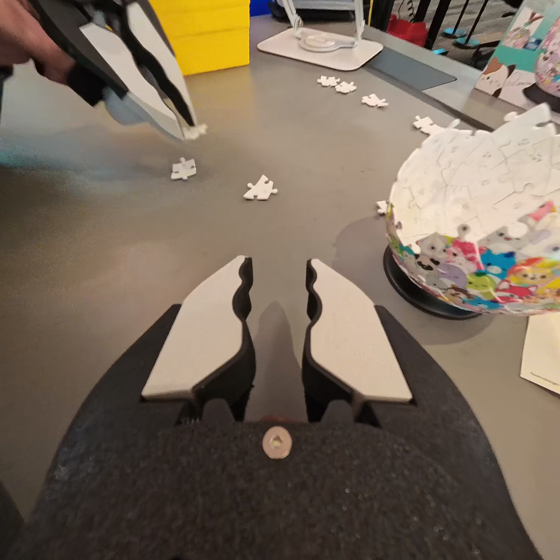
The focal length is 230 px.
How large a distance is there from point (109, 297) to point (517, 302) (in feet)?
0.88

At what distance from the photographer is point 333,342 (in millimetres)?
77

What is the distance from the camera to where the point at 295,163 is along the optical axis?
0.940 ft

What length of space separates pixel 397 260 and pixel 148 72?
287mm

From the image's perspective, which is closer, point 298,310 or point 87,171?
point 298,310

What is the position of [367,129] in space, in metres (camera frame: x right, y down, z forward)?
(0.122, -0.209, 0.327)

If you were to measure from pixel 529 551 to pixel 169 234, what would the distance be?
0.26m

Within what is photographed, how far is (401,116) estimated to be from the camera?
34.6cm

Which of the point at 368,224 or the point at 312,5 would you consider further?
the point at 312,5

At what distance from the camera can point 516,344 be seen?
17.2cm

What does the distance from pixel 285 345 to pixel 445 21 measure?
4.57m

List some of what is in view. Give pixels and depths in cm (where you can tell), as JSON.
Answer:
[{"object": "ball", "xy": [472, 230]}, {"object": "yellow block", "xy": [208, 36], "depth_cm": 38.5}]

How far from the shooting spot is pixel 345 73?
426 mm

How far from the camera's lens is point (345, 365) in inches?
2.74

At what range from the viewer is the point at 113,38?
0.609 ft

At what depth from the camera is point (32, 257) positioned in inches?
8.35

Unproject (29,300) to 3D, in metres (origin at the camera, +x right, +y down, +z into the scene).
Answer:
(-0.202, 0.016, 0.190)
